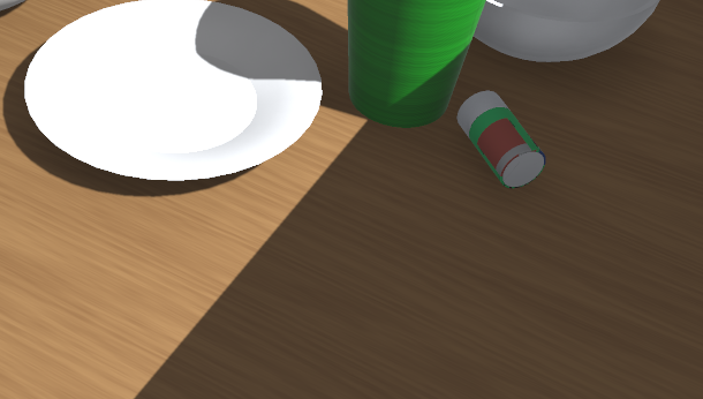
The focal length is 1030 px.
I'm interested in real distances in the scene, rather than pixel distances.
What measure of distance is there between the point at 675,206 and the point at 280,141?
0.21m

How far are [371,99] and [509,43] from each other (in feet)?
0.29

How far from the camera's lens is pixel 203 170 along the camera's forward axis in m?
0.50

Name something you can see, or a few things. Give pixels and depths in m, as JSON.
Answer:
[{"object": "battery", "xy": [500, 140], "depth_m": 0.529}, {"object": "cup", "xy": [414, 16], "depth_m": 0.505}, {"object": "plate", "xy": [173, 89], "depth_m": 0.563}]

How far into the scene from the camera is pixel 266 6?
636 mm

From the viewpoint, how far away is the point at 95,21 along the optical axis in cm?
58.1

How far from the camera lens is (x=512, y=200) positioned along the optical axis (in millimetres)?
532

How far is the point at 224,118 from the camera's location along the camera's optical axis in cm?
54.9

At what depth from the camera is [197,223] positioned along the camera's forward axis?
1.631 feet

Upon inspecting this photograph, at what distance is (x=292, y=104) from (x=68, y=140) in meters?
0.12

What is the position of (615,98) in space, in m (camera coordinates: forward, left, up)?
(0.603, -0.153, 0.058)

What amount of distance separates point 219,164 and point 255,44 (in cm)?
10.7

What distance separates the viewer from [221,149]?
1.726 ft

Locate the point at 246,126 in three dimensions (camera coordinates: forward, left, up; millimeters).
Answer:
(546, 56, 39)

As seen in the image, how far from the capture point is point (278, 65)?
1.886 feet
